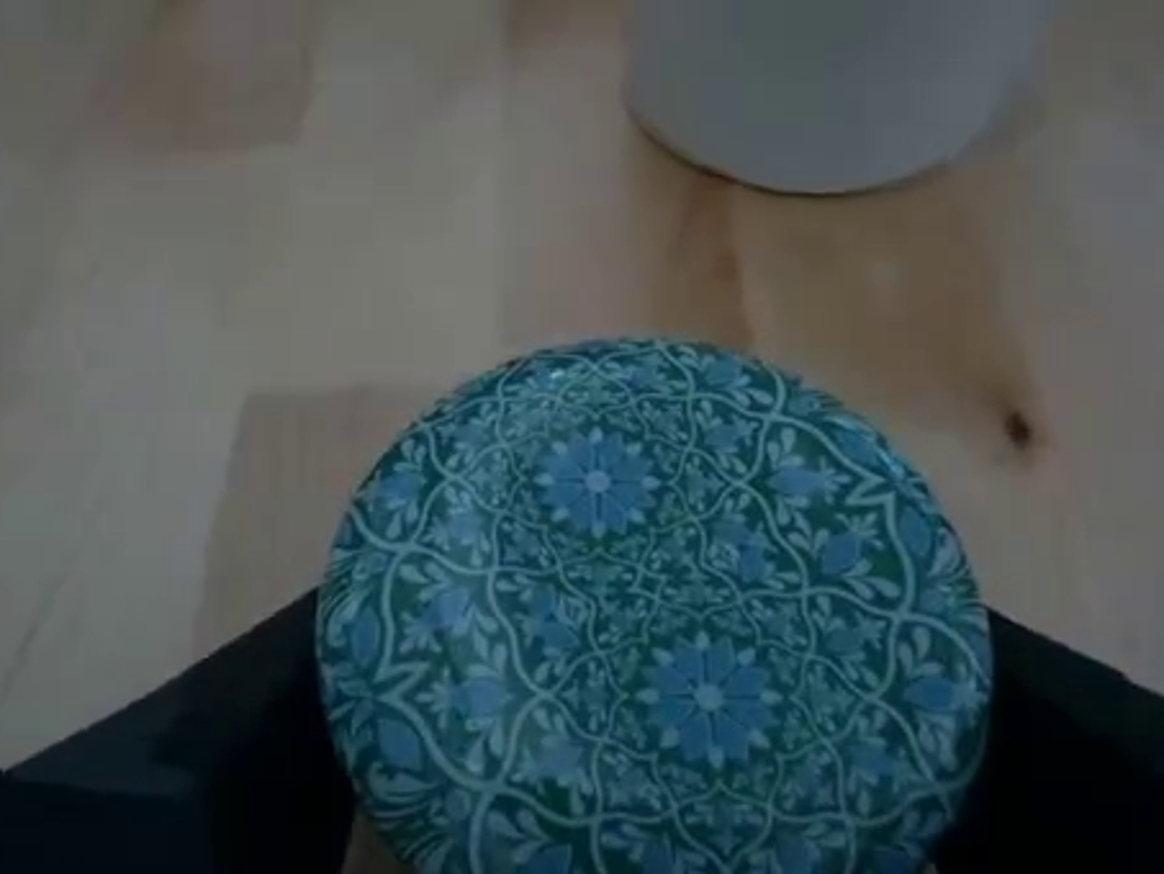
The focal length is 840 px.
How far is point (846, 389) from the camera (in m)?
0.13
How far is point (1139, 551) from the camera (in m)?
0.11
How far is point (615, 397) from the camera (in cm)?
8.2
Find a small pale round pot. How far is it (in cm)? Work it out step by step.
Position in the image: (813, 93)
Opposite edges: (628, 96), (1003, 96)
Size in the image = 1003 - 628 = 375 px
Actual size ≈ 7.2 cm
Distance from the camera = focal length × actual size / size in the image = 840 × 7.2 / 375 = 16.1 cm
